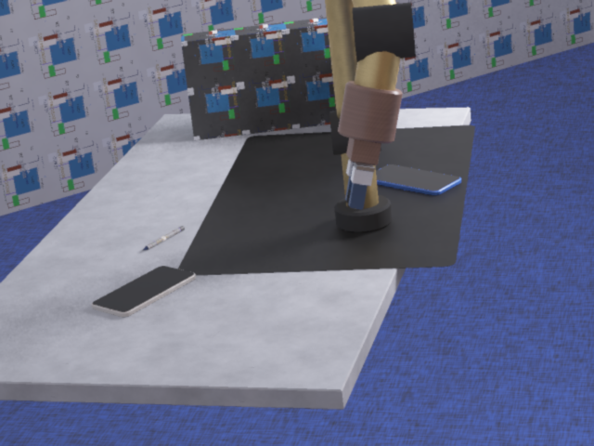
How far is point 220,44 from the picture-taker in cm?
303.2

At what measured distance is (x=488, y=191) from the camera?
17.261 feet

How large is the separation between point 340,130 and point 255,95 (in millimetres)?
1014

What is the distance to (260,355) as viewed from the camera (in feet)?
7.23

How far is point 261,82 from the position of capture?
3064mm

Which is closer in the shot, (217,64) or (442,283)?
(217,64)

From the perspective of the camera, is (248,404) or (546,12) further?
(546,12)

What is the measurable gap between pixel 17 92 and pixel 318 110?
2554 mm

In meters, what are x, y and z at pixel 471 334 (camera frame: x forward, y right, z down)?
(4.304, 0.467, 0.296)

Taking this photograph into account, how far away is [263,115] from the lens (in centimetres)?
308.9

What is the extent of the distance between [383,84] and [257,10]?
151.35 inches

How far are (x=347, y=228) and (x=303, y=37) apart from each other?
0.59 m

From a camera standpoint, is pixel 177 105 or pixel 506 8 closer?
pixel 177 105

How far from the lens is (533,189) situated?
5.24 metres

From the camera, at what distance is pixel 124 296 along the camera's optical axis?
241.7 cm

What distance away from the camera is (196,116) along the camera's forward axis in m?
3.08

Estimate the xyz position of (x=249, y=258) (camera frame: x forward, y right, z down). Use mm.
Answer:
(2525, -75, 56)
